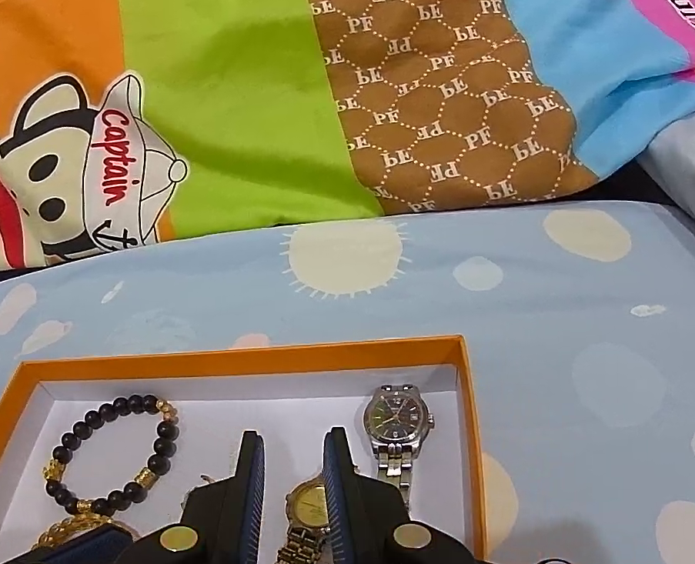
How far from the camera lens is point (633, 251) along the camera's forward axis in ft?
0.745

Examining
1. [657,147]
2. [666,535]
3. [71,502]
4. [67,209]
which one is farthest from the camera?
[67,209]

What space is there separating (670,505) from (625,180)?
0.216m

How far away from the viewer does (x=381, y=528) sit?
3.21 inches

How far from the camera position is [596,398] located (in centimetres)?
16.8

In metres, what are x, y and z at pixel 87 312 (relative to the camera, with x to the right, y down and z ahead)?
(-0.158, 0.016, 0.259)

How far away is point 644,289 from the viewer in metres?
0.206

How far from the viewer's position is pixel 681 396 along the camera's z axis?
159mm

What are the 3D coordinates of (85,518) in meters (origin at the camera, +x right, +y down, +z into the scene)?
(-0.104, 0.094, 0.153)

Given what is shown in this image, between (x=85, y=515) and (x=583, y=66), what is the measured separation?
37.7 centimetres

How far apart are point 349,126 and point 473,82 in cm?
8.9

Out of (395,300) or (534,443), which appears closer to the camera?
(534,443)

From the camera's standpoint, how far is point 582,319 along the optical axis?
0.199 metres

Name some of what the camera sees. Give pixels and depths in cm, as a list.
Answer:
- polished steel watch (395, 428): 16.7 cm
- shiny gold metal watch (292, 563): 13.7 cm

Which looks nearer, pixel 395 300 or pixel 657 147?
pixel 395 300

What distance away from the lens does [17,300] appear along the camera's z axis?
11.24 inches

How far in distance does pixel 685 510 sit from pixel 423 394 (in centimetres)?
11.5

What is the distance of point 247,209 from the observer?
329 millimetres
